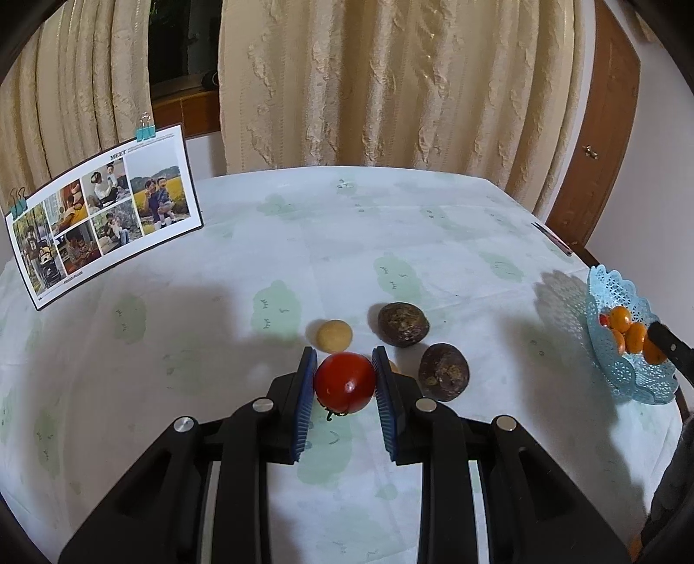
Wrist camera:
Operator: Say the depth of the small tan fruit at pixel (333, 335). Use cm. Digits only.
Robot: 18.8
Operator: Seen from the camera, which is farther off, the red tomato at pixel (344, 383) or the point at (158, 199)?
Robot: point at (158, 199)
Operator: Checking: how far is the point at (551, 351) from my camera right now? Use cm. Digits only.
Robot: 20.4
